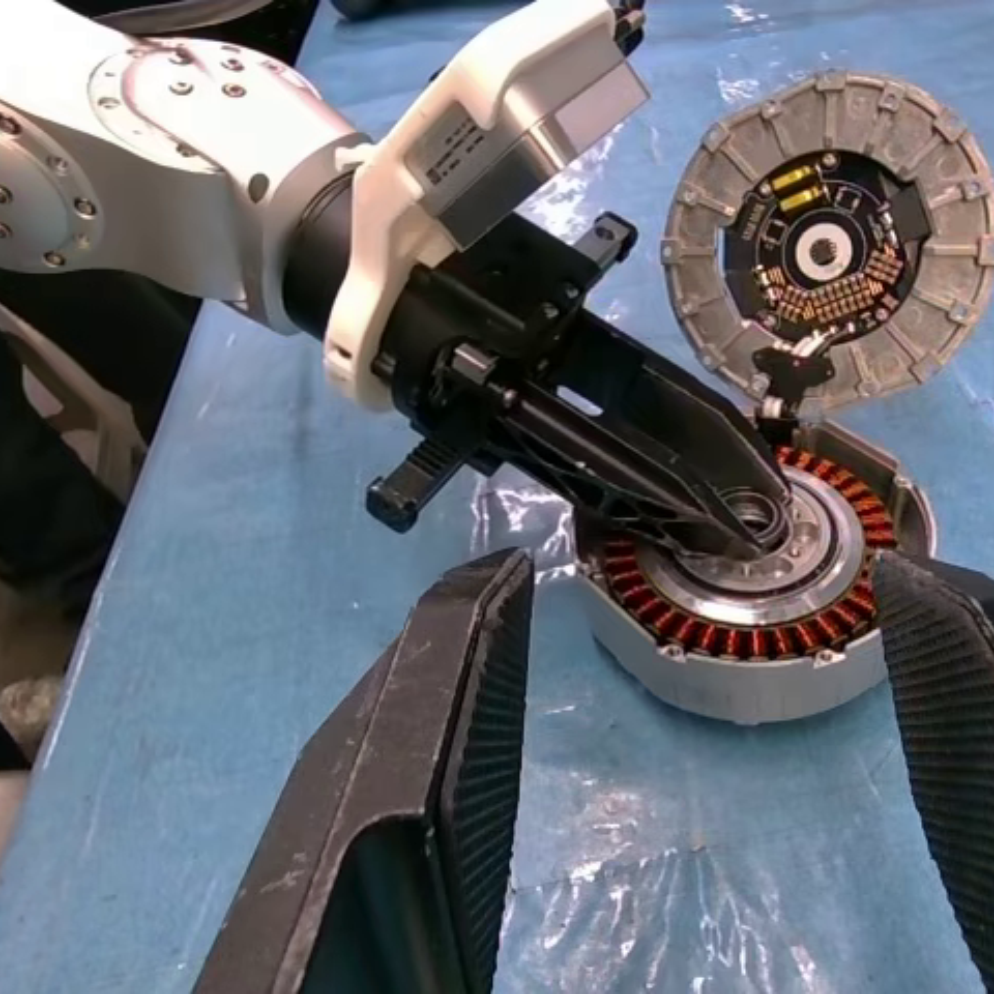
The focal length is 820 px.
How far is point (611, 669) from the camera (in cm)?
22.5
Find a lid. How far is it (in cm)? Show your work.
Position in the image: (833, 228)
Opposite edges: (680, 317), (991, 170)
Span in the image = √((991 - 680)² + (317 - 170)²) = 344 px
True span ≈ 8.9 cm
Depth = focal length · true span / span in the image = 820 · 8.9 / 344 = 21.2 cm
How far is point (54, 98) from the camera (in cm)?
17.9
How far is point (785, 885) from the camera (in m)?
0.183
